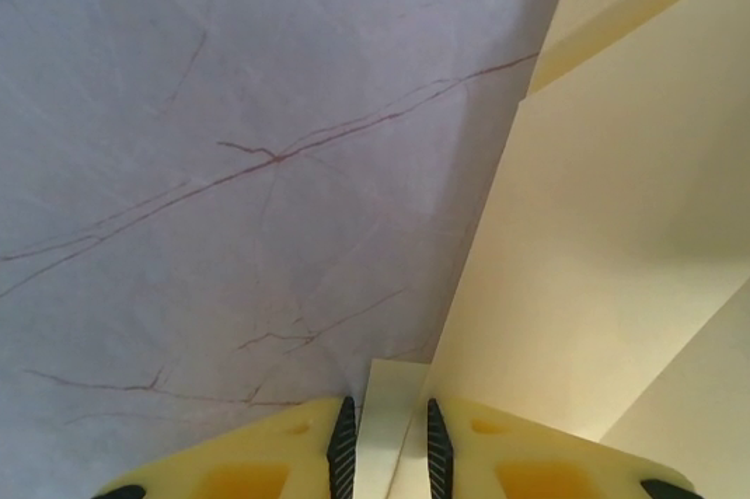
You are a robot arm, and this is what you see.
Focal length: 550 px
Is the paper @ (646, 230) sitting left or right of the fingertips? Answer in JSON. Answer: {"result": "right"}
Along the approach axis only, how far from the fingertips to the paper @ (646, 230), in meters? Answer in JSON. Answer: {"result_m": 0.010}
